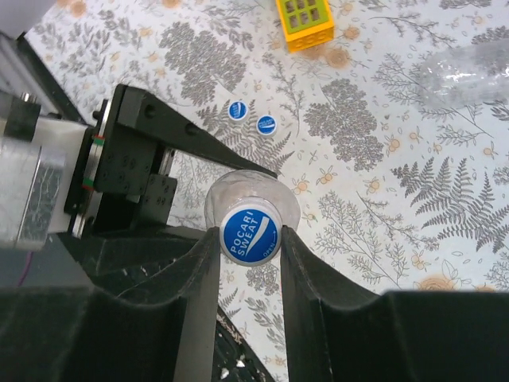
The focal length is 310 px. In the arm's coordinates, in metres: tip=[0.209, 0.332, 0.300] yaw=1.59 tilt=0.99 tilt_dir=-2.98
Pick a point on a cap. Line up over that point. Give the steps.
Cap: at (249, 233)
Going straight down, the gripper lands at: (251, 234)
Gap right in the image ≈ 0.001 m
Gap up in the image ≈ 0.000 m
Image right, in the arm's axes = (cos(yaw), sin(yaw)) = (cos(1.59), sin(1.59)) = (-0.019, 1.000)
Image up, in the arm's axes = (-sin(yaw), cos(yaw)) = (-1.000, -0.019)
Move = gap right * image right + gap up * image up = 0.001 * (-0.019, 1.000) + 0.000 * (-1.000, -0.019) = (0.000, 0.001) m
Goal = tip + move = (0.209, 0.332) + (0.000, 0.001) = (0.209, 0.333) m
Length of the move = sqrt(0.000^2 + 0.001^2) = 0.001 m
Lined up before moving (within 0.02 m)? 0.001 < 0.02, so yes
